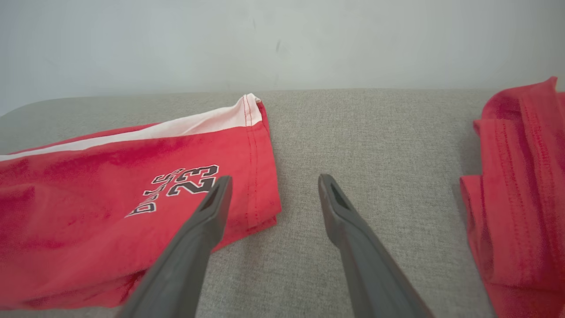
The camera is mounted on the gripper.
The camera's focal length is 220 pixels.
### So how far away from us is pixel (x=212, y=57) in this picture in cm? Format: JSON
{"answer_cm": 39.8}

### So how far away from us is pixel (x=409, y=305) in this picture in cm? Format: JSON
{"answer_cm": 5.4}

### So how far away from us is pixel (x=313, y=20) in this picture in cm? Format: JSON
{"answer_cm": 32.3}

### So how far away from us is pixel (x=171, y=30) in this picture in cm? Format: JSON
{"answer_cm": 37.4}

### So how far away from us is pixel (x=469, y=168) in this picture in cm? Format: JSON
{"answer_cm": 15.3}

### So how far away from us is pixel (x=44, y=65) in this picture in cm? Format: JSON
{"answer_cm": 47.8}

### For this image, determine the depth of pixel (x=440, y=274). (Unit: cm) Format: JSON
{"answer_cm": 11.5}

